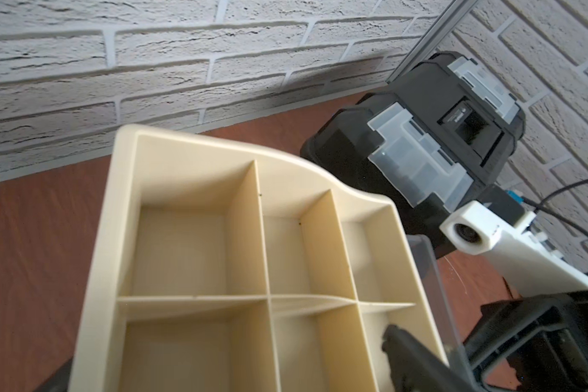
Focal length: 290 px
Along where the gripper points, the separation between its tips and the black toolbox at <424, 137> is 27.7 centimetres.
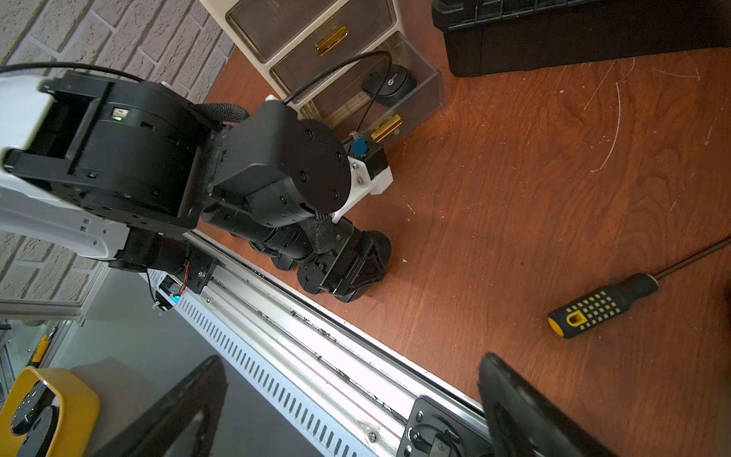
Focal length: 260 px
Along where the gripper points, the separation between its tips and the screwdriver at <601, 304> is 12.5 centimetres.
